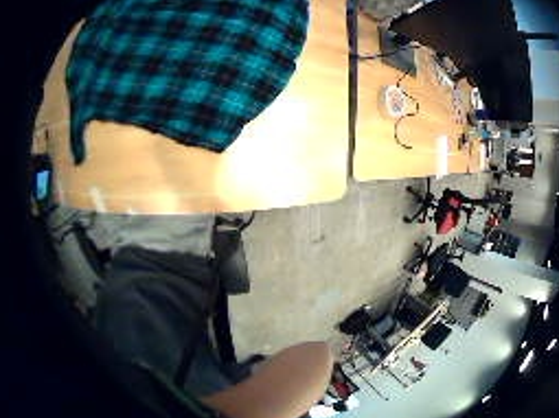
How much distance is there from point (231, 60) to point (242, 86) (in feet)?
0.189

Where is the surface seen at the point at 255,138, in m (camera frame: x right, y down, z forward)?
(-0.054, -0.143, 0.335)

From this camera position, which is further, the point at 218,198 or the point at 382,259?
the point at 382,259

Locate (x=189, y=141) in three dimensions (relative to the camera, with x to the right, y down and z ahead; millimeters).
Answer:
(-182, -123, 301)

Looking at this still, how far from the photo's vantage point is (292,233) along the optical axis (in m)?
1.404

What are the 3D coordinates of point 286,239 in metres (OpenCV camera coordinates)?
(0.049, 0.252, 1.405)

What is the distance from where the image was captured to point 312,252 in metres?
1.520

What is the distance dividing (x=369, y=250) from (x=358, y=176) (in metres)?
1.604

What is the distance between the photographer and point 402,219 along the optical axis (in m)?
1.841

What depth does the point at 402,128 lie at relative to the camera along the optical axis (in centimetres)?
47.4

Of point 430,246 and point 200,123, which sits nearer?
point 200,123

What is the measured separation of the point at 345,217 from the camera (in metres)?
1.524

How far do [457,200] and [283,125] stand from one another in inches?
77.06

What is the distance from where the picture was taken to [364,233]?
166.8 centimetres

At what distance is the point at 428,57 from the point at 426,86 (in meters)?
0.202

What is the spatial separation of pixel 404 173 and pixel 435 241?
3.017 m

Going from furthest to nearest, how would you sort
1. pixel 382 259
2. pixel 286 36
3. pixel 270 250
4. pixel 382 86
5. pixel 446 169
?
pixel 382 259 > pixel 270 250 > pixel 446 169 > pixel 382 86 > pixel 286 36

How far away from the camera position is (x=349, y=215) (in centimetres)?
153.1

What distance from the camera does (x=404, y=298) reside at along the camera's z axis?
2535mm

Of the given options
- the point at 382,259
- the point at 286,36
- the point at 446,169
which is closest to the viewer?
the point at 286,36

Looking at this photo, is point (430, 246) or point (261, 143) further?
point (430, 246)

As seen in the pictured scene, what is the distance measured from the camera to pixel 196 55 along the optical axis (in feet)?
0.719

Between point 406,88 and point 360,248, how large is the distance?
5.296 ft
